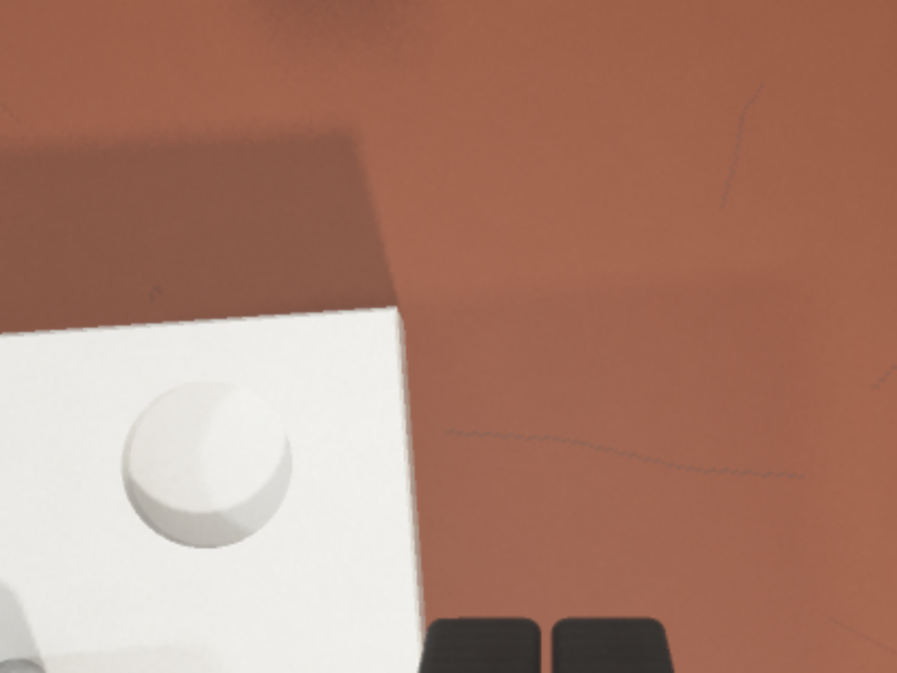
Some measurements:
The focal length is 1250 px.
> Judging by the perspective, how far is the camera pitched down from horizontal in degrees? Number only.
86
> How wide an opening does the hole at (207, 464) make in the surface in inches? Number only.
0.8
